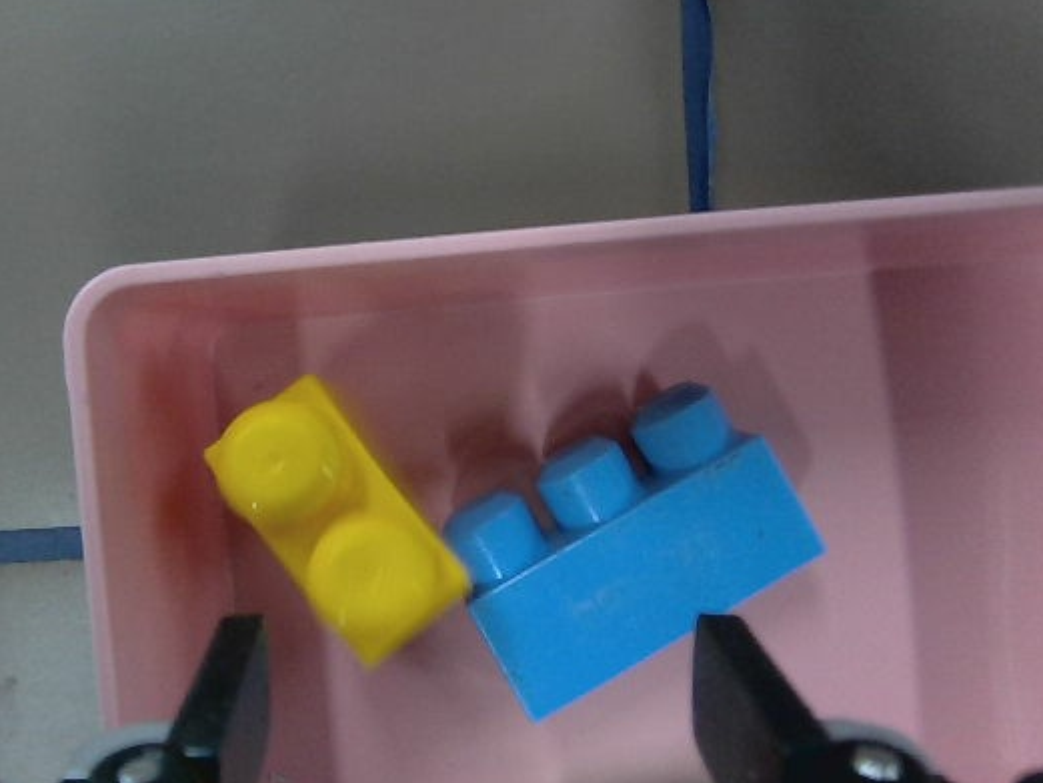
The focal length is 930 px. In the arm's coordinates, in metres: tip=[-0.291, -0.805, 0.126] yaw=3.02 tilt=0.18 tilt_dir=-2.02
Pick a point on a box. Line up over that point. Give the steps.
Box: pixel (873, 335)
Going straight down, the gripper lands at: (452, 556)
Error right in the picture ~ 0.139 m
Error up in the picture ~ 0.055 m
Picture right, in the arm's axes = (cos(yaw), sin(yaw)) = (cos(3.02), sin(3.02)) = (-0.993, 0.121)
Picture up, in the arm's axes = (-sin(yaw), cos(yaw)) = (-0.121, -0.993)
Move = error right * picture right + error up * picture up = 0.139 * (-0.993, 0.121) + 0.055 * (-0.121, -0.993) = (-0.145, -0.038) m
Goal = tip + move = (-0.291, -0.805) + (-0.145, -0.038) = (-0.436, -0.843) m
Distance to move = sqrt((-0.145)**2 + (-0.038)**2) = 0.150 m
Lined up before moving (within 0.02 m)? 0.150 >= 0.02, so no
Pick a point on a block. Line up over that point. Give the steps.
Block: pixel (667, 541)
Going straight down, the gripper lands at: (452, 556)
Error right in the picture ~ 0.061 m
Error up in the picture ~ -0.002 m
Picture right, in the arm's axes = (cos(yaw), sin(yaw)) = (cos(3.02), sin(3.02)) = (-0.993, 0.121)
Picture up, in the arm's axes = (-sin(yaw), cos(yaw)) = (-0.121, -0.993)
Move = error right * picture right + error up * picture up = 0.061 * (-0.993, 0.121) + (-0.002) * (-0.121, -0.993) = (-0.060, 0.009) m
Goal = tip + move = (-0.291, -0.805) + (-0.060, 0.009) = (-0.351, -0.796) m
Distance to move = sqrt((-0.060)**2 + 0.009**2) = 0.061 m
Lined up before moving (within 0.02 m)? 0.061 >= 0.02, so no
